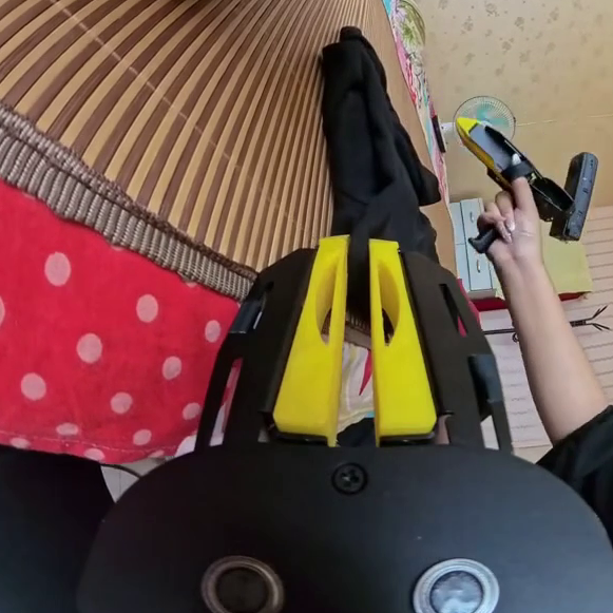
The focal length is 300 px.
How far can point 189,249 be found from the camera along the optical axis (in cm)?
10.9

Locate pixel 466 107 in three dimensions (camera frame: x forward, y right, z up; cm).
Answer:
(130.8, 91.8, 115.5)

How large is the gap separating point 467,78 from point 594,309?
93.52 inches

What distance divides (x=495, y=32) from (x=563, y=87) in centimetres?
66.6

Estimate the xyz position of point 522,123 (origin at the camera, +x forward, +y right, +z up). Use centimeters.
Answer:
(146.2, 151.5, 125.8)

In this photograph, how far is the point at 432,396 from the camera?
69 mm

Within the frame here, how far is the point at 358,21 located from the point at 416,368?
541 millimetres

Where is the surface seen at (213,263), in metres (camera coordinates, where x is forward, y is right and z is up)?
(0.120, -0.038, 0.017)

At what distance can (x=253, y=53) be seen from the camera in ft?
0.449

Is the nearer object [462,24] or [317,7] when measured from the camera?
[317,7]

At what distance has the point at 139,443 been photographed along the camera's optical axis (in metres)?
0.114

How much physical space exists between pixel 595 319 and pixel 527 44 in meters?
2.421

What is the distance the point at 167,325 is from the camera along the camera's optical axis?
0.107 meters

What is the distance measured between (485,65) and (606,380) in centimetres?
278.8

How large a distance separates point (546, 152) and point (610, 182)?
98.3 cm

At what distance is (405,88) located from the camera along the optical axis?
731 mm

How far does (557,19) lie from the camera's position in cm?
69.1

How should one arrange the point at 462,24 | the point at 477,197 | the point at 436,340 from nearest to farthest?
the point at 436,340 → the point at 462,24 → the point at 477,197

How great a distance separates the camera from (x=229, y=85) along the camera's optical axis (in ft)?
0.408

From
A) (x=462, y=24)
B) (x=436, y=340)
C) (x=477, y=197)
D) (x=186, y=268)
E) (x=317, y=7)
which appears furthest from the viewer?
(x=477, y=197)

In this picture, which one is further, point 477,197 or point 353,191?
point 477,197

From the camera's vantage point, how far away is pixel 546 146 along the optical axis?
157.4cm

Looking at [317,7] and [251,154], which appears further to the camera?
[317,7]
